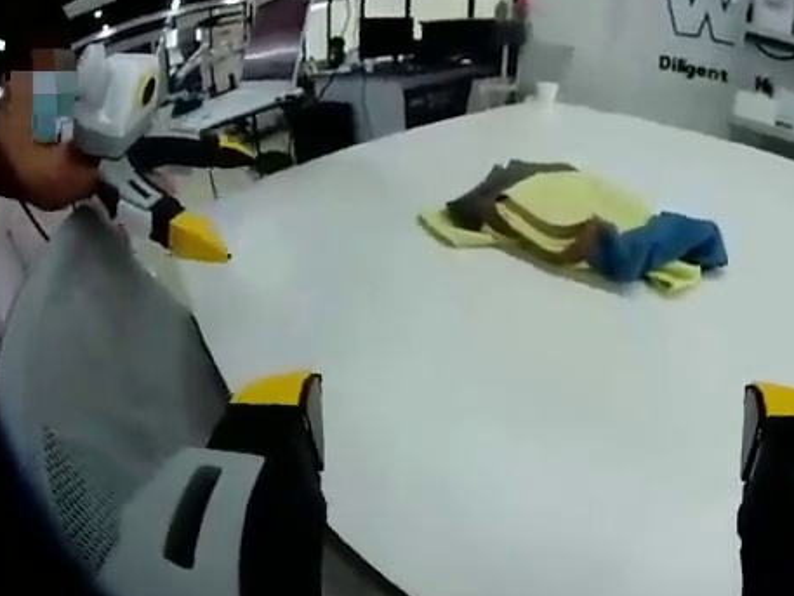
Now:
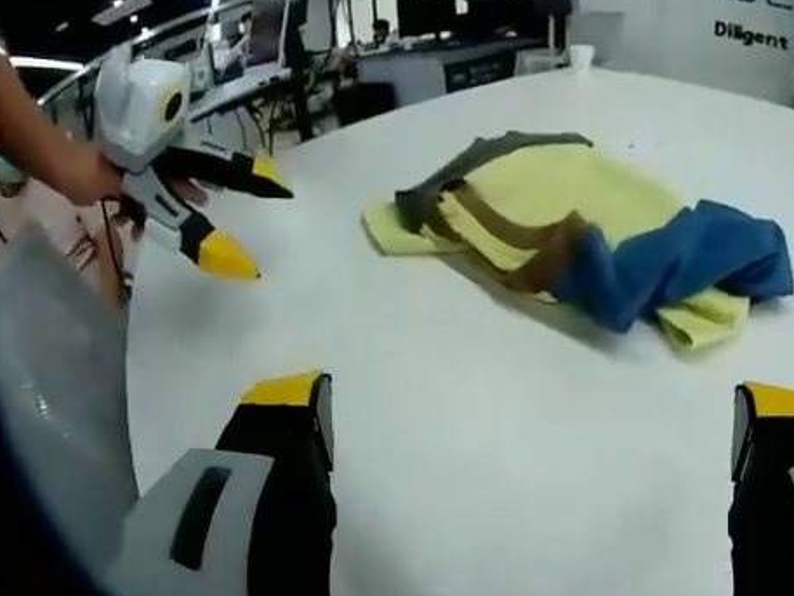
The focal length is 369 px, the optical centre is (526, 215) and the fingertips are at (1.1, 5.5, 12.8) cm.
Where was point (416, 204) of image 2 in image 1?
[473, 210]
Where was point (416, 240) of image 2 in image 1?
[478, 236]
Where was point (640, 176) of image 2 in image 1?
[622, 193]
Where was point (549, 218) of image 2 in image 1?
[576, 219]
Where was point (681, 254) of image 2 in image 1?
[659, 239]
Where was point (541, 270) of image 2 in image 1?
[578, 250]
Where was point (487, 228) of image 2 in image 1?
[533, 226]
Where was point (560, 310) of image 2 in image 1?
[586, 272]
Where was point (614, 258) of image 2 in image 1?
[624, 242]
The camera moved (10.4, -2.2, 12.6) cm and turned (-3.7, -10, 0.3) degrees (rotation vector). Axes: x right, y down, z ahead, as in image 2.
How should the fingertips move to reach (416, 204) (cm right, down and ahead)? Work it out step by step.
Same point in image 1: (473, 210)
Lens distortion: small
With the camera's turn undone = (473, 210) rotated by (3.7, 10, -0.3) degrees = (538, 186)
Shift in x = 538 - 416 = 122 px
Pixels from centre = 538 - 526 = 12 px
Depth = (focal length · move right - pixels from centre · move ahead) / shift = (369 · 10.4 - 12 · 12.6) / 122 = (3837.6 - 151.2) / 122 = 3686.4 / 122 = 30.2 cm
Right of the camera ≈ -9.4 cm
Down from the camera ≈ -1.0 cm
Offset = (right, down, depth) - fingertips = (-9.4, -1.0, 30.2) - (1.1, 5.5, 12.8) = (-10.5, -6.5, 17.4) cm
Would the fingertips close on that exact spot? no
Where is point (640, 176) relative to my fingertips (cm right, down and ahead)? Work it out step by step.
Same point in image 1: (622, 193)
Lens distortion: small
With the camera's turn undone = (622, 193) rotated by (3.7, 10, -0.3) degrees = (696, 166)
Shift in x = 696 - 640 = 56 px
Pixels from centre = 696 - 526 = 170 px
Depth = (focal length · move right - pixels from centre · move ahead) / shift = (369 · 10.4 - 170 · 12.6) / 56 = (3837.6 - 2142) / 56 = 1695.6 / 56 = 30.3 cm
Right of the camera ≈ 9.7 cm
Down from the camera ≈ -3.4 cm
Offset = (right, down, depth) - fingertips = (9.7, -3.4, 30.3) - (1.1, 5.5, 12.8) = (8.6, -8.9, 17.5) cm
Would the fingertips close on that exact spot? no
